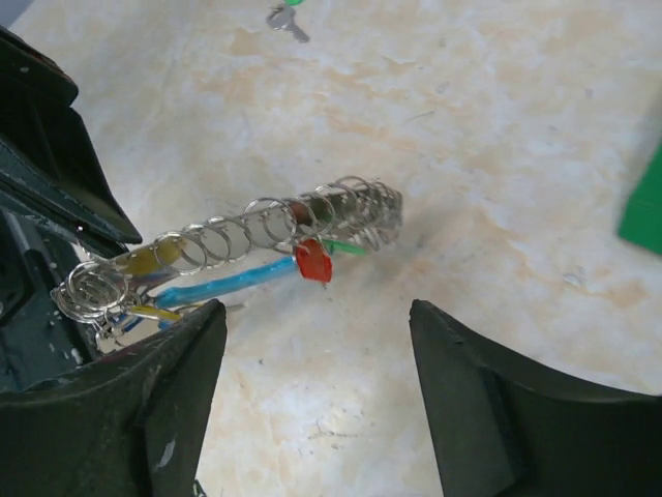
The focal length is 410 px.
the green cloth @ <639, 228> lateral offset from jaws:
right by 0.168 meters
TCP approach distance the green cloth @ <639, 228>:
0.066 meters
